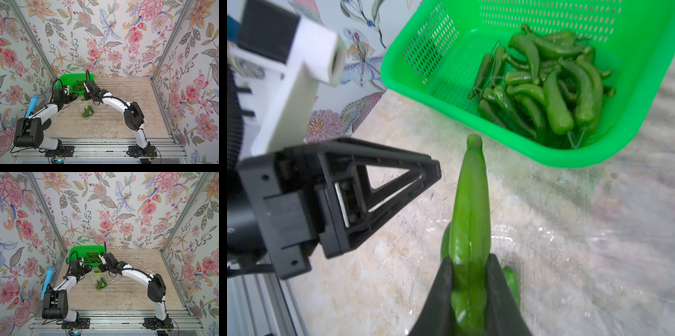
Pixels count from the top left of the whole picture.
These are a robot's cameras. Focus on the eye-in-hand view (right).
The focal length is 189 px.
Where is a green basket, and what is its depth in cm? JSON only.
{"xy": [569, 159], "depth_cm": 17.8}
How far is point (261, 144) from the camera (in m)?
0.10
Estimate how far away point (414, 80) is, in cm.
37.4
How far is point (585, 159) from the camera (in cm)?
17.4
